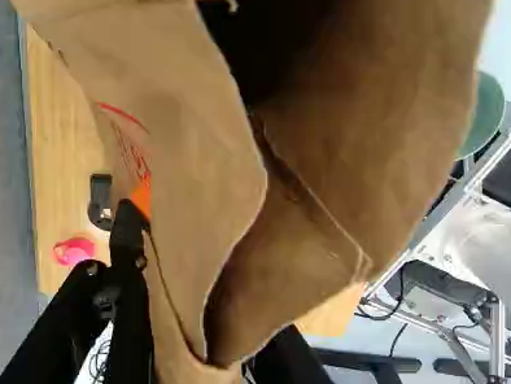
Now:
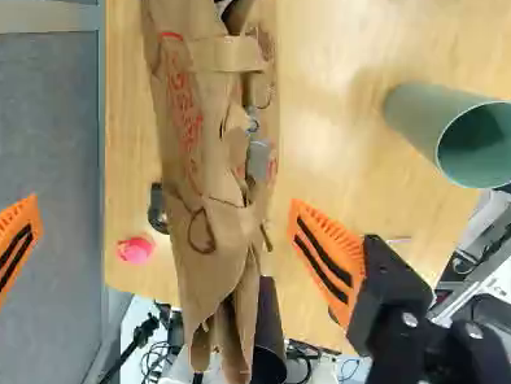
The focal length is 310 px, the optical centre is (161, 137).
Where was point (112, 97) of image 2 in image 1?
[37, 76]
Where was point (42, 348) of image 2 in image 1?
out of view
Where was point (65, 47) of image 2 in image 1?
out of view
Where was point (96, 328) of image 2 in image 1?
hidden
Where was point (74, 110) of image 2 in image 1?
out of view
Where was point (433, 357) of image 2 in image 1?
on the gripper
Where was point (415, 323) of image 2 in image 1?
on the gripper
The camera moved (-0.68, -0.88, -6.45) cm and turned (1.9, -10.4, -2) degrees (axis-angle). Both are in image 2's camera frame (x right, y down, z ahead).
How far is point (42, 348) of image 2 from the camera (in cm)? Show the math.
Match in image 1: out of view, so can't triangulate
Depth by eye ≈ 54.7 cm
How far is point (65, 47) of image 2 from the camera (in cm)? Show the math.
Match in image 1: out of view, so can't triangulate
Depth by eye ≈ 47.6 cm
